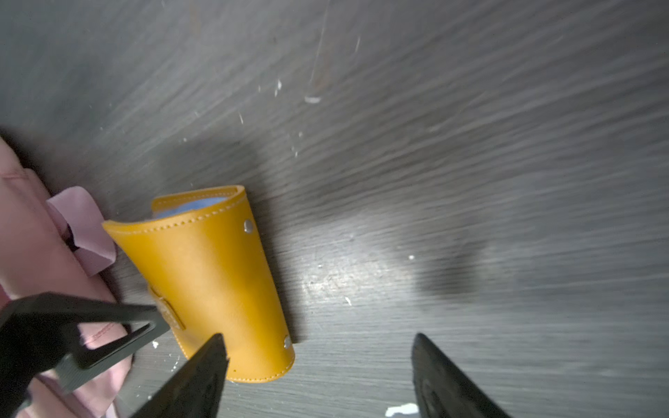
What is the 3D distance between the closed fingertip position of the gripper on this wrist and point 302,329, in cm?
5.8

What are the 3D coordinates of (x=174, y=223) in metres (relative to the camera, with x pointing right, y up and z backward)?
(-0.064, -0.005, -0.103)

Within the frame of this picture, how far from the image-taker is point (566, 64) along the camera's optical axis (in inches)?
2.77

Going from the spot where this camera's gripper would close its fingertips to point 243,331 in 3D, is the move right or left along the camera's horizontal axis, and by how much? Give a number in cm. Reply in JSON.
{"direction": "left", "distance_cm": 4.0}

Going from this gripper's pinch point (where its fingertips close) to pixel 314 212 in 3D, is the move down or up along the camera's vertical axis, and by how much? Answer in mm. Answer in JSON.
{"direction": "up", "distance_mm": 49}

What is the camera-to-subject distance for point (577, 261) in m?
0.084

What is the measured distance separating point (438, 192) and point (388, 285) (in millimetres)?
49

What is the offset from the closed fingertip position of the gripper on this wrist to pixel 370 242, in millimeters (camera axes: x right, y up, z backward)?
(24, 36, -18)

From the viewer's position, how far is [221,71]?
11.5 cm

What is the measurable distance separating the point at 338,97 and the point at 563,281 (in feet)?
0.356

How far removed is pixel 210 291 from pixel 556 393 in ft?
0.525

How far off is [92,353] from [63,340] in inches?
0.95

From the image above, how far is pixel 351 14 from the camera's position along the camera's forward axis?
0.286ft

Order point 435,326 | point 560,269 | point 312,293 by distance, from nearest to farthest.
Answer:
1. point 560,269
2. point 435,326
3. point 312,293

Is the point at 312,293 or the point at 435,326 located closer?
the point at 435,326

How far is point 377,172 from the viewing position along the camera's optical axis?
0.101m

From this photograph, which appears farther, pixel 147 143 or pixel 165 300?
pixel 147 143

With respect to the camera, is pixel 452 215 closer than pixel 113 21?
Yes

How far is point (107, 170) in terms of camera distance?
173 millimetres

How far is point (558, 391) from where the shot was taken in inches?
3.93

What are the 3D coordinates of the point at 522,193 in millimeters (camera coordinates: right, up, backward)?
(72, 6, -84)

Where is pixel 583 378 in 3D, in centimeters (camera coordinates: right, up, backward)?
(10.6, -6.3, -9.4)

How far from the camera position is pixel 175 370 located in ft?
0.757

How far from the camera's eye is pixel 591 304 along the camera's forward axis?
0.283 ft

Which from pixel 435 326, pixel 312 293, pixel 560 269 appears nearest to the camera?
pixel 560 269

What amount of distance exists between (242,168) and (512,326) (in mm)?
144

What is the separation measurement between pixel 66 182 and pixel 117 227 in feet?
0.499
